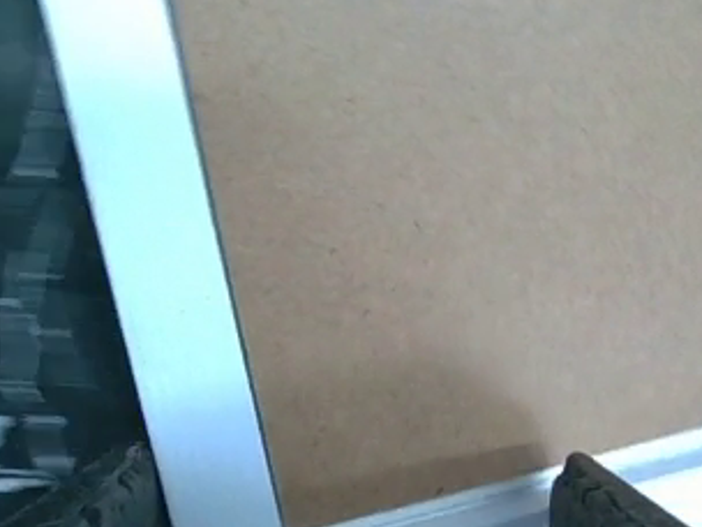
camera range to the point at (5, 95) = 142 millimeters
measured depth of the point at (583, 465) = 132 millimeters
camera range to the point at (243, 468) = 152 millimeters
the point at (421, 333) z distance from camera = 157 millimeters
viewer distance to the point at (211, 58) = 147 millimeters
